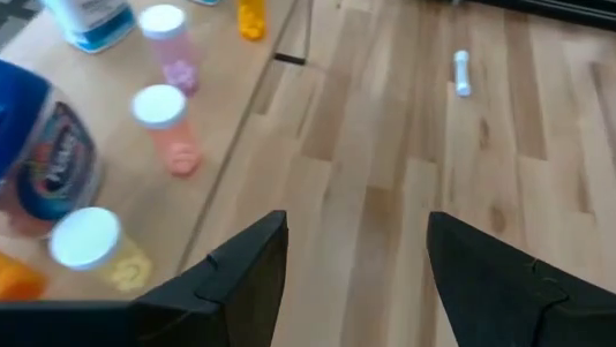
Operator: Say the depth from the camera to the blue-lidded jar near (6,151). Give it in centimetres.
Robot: 17.0
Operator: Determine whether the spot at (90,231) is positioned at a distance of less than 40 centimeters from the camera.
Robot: yes
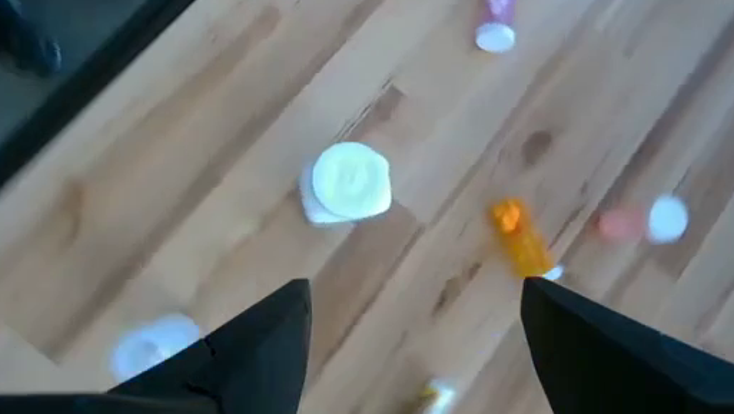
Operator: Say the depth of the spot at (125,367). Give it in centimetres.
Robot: 23.4
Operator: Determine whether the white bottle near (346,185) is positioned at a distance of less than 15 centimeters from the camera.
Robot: no
